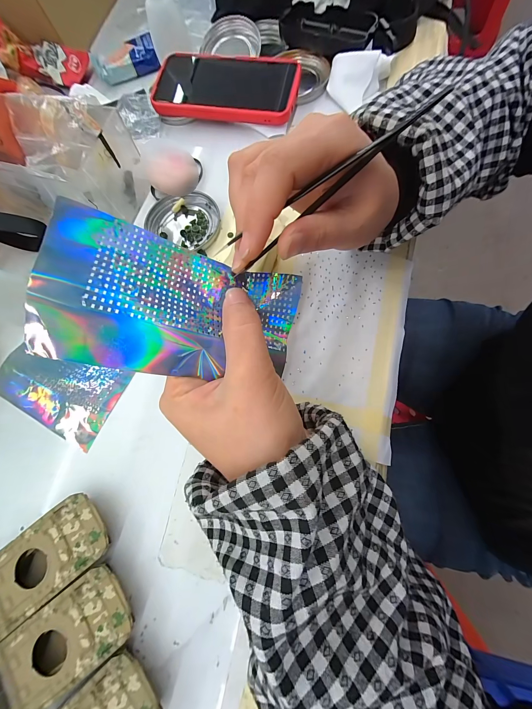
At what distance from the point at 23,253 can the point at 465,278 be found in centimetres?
132.9

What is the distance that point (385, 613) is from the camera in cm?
12.0

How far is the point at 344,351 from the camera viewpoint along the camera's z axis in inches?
8.84

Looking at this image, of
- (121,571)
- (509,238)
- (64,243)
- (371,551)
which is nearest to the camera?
(64,243)

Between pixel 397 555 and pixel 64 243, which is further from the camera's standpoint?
pixel 397 555

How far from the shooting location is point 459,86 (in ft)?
0.645

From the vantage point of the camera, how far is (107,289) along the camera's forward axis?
11.3 centimetres

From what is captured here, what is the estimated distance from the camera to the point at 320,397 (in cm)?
21.5

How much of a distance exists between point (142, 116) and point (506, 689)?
820mm

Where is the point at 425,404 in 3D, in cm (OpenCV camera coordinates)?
(25.0, 7.8, 40.4)

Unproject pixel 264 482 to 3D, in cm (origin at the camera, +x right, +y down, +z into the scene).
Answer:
(-0.1, 5.2, 10.3)

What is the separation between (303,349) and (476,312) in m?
0.357

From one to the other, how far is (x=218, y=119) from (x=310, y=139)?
10.35 inches

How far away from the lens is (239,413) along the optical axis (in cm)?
11.7

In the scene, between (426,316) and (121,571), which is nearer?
(121,571)

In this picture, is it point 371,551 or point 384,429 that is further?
point 384,429

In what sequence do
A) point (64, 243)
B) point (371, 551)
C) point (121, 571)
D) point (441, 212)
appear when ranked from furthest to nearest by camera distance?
1. point (121, 571)
2. point (441, 212)
3. point (371, 551)
4. point (64, 243)

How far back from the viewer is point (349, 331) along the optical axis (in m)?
0.229

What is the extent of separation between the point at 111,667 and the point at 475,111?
0.470 meters

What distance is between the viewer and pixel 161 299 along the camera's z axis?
0.414 ft

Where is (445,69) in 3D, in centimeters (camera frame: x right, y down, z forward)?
(15.1, -24.0, 21.6)

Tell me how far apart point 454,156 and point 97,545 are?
36.5cm

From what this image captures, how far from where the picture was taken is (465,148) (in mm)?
170
